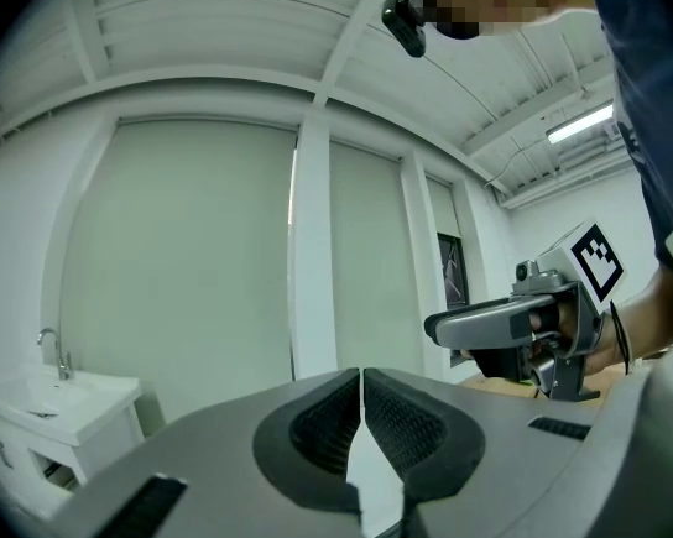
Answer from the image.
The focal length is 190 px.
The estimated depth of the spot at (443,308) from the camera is 48.0 in.
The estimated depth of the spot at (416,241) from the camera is 56.1 in.
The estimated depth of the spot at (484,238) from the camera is 67.1 in.
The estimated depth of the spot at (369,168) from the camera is 57.6 in.
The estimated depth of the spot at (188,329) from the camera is 31.5 in.
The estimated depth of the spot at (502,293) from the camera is 65.6 in.
